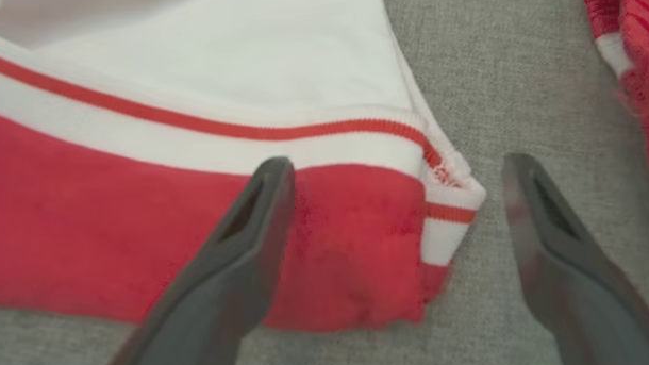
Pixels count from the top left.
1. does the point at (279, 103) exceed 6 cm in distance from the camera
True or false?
True.
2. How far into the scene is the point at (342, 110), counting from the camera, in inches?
About 5.3 in.
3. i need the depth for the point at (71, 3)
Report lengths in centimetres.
About 15.3 cm.
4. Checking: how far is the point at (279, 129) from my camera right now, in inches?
About 5.4 in.
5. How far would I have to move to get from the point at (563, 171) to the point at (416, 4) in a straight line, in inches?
About 2.6 in.
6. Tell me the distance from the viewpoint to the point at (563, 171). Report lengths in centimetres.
About 13.3 cm.
